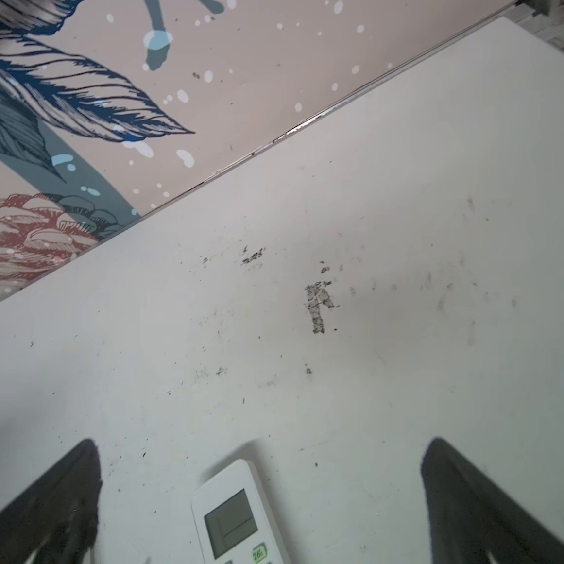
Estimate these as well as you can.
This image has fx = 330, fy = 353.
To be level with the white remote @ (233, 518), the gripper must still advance 0.067 m.
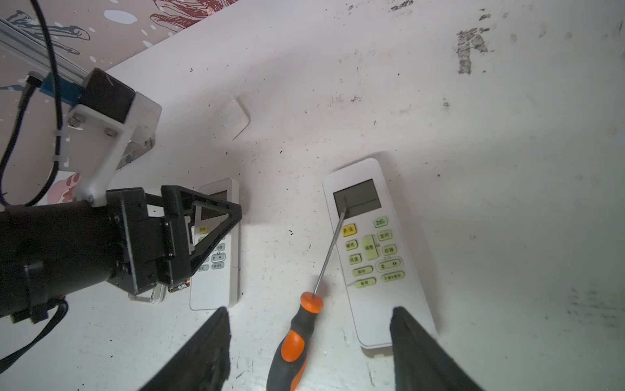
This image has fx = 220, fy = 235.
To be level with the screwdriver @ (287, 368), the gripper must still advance 0.030 m.
